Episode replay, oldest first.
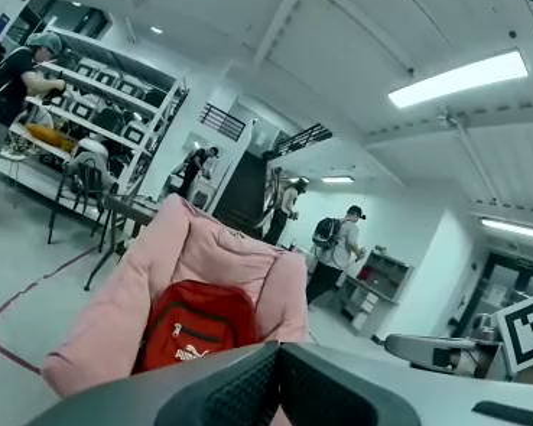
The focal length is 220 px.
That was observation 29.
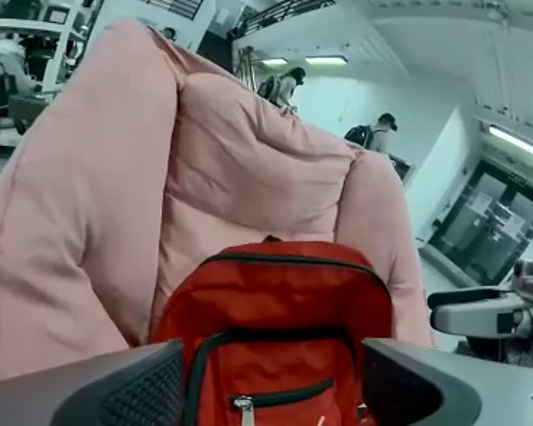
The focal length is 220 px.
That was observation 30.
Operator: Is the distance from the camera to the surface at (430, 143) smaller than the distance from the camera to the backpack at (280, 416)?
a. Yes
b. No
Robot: b
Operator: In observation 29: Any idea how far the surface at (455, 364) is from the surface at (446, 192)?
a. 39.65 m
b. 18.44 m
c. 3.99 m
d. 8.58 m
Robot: c
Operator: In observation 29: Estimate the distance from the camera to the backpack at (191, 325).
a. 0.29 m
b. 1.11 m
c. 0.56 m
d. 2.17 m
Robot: c
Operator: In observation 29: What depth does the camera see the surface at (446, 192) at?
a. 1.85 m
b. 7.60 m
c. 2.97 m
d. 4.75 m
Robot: c
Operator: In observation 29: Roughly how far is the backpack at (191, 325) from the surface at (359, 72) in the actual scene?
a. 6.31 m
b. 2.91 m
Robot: b
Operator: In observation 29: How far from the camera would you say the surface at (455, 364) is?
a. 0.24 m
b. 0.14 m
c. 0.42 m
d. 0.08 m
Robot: b
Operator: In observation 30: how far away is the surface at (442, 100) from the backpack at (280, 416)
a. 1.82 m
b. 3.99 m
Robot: b
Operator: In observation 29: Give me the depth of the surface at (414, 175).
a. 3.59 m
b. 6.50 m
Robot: a
